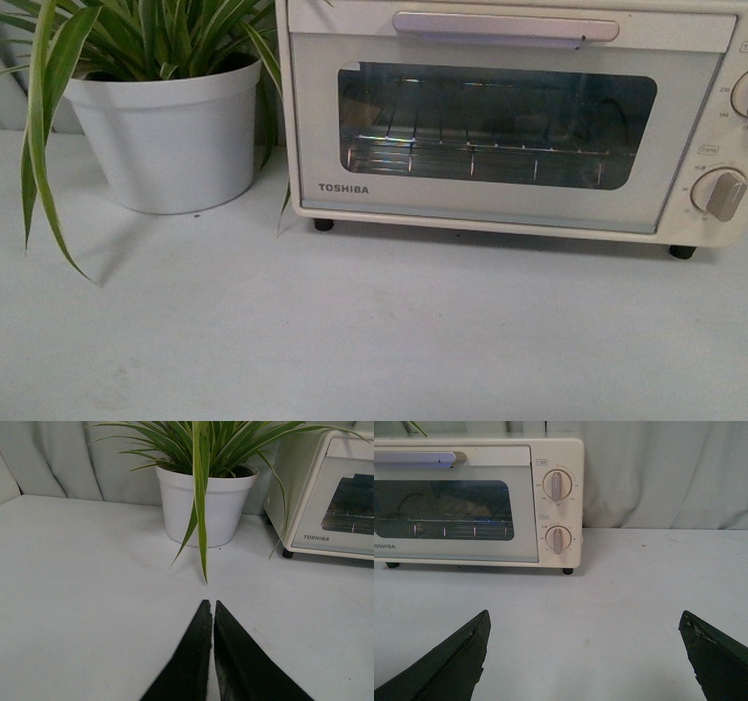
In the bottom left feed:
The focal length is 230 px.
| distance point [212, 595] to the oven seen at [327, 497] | 21.6 centimetres |
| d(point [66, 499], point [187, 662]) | 66.7 centimetres |
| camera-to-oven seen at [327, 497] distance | 33.0 centimetres |
